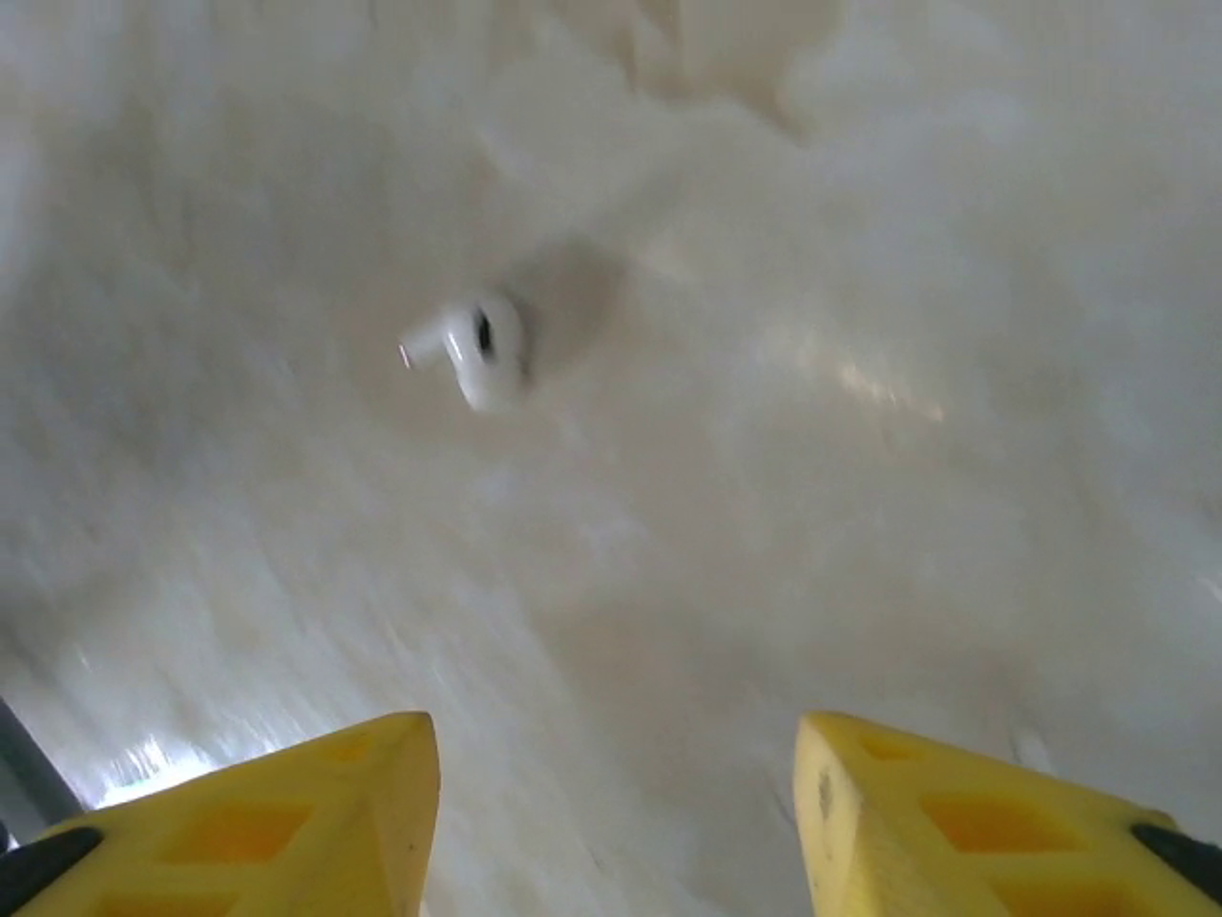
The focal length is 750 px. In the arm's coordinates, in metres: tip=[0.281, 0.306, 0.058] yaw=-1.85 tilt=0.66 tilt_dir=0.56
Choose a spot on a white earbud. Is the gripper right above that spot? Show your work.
White earbud: pixel (482, 333)
Going straight down, the gripper lands at: (747, 655)
Offset right in the picture ≈ -0.058 m
Offset up in the picture ≈ 0.061 m
Picture right, in the arm's axes = (cos(yaw), sin(yaw)) = (cos(-1.85), sin(-1.85)) = (-0.276, -0.961)
Picture up, in the arm's axes = (-sin(yaw), cos(yaw)) = (0.961, -0.276)
Move = offset right * picture right + offset up * picture up = -0.058 * (-0.276, -0.961) + 0.061 * (0.961, -0.276) = (0.075, 0.039) m
New position = tip + move = (0.281, 0.306) + (0.075, 0.039) = (0.356, 0.345) m
Distance to move = sqrt(0.075^2 + 0.039^2) = 0.085 m
Lined up (within 0.02 m)? 0.085 >= 0.02, so no
